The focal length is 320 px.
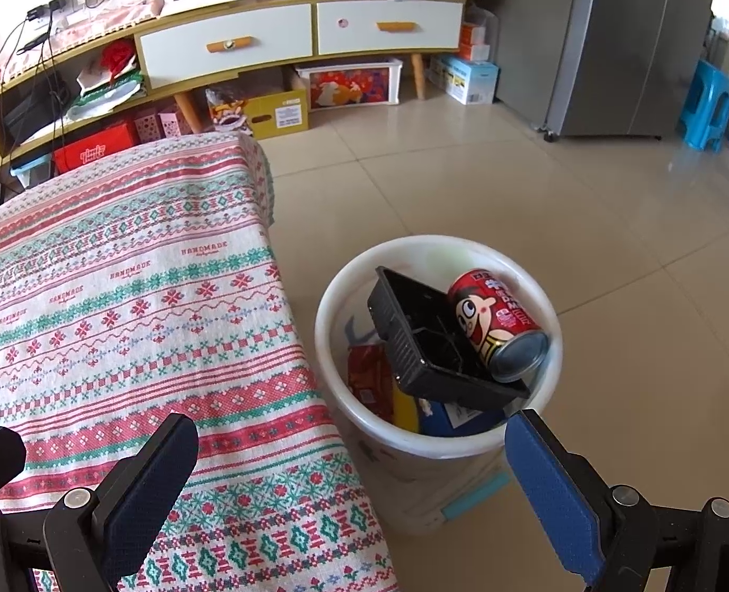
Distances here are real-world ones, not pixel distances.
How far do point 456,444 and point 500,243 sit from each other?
70.3 centimetres

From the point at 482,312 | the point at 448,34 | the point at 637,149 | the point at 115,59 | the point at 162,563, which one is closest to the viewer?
the point at 162,563

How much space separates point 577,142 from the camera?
123.5 cm

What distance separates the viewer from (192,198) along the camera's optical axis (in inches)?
13.17

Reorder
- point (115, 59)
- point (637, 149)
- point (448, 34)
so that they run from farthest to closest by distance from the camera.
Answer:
point (637, 149)
point (448, 34)
point (115, 59)

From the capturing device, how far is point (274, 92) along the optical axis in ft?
3.413

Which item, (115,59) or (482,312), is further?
(115,59)

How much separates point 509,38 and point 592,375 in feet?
3.724

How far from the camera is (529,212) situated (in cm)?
89.7

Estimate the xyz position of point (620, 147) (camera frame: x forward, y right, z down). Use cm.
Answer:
(129.1, 125.8, -71.9)

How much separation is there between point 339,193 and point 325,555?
857 millimetres

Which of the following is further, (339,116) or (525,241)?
(339,116)

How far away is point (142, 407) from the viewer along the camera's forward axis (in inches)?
7.56

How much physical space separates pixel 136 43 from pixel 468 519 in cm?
137.5

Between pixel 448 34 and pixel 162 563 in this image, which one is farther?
pixel 448 34

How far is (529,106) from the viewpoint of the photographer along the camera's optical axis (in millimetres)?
1048

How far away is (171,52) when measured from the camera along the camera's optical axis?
0.730 meters

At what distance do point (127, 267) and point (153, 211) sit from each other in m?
0.075

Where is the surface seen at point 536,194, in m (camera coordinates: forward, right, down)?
(0.957, 0.524, -0.306)

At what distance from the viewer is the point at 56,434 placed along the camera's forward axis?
169 millimetres

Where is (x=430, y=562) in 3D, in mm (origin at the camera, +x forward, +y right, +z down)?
(427, 107, 408)

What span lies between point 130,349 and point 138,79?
3.352 ft

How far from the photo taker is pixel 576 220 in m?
0.897
